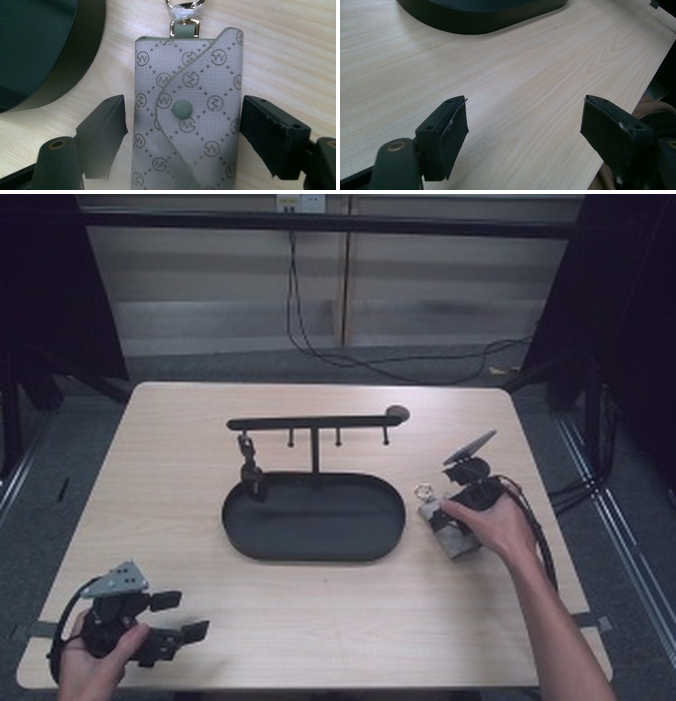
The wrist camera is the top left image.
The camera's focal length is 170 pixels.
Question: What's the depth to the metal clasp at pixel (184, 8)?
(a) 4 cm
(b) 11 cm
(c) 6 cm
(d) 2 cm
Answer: b

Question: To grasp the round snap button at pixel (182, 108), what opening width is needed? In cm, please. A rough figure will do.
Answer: 1 cm

